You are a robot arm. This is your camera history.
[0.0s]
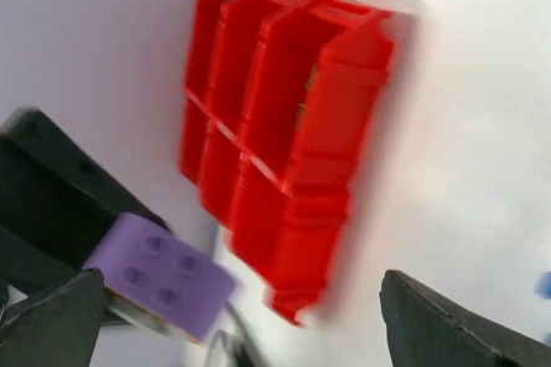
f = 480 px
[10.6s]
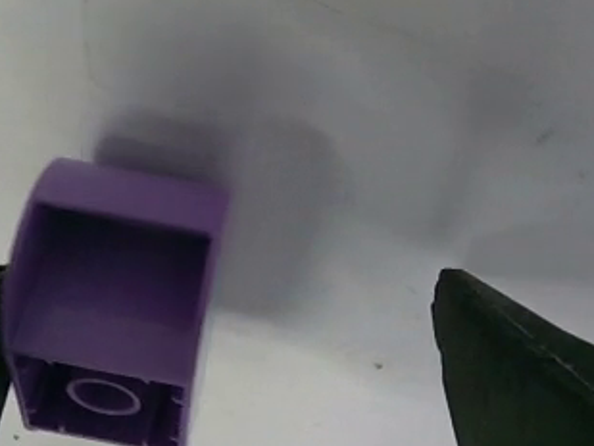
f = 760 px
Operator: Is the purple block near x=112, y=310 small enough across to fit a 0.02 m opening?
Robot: no
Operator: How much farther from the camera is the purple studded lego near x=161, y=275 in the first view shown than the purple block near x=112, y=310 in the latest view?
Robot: 0.077 m
